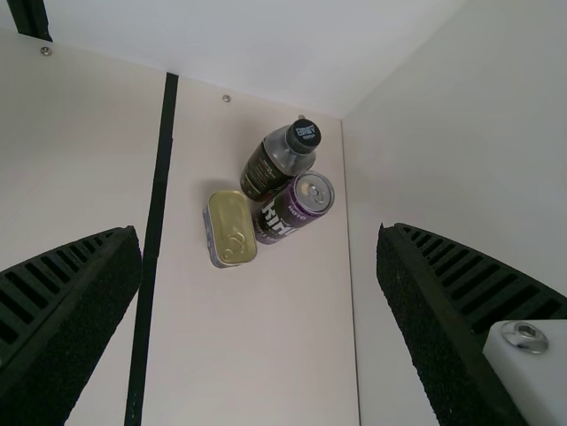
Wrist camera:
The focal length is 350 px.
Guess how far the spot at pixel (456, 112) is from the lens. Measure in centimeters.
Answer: 42.1 cm.
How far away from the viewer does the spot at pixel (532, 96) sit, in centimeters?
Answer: 33.7 cm.
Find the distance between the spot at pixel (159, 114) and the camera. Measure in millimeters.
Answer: 519 mm.
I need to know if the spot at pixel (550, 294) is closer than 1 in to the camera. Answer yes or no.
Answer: No.
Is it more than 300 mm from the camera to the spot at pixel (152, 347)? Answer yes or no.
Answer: Yes.
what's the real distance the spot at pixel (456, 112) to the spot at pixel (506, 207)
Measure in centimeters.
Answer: 13.8 cm.
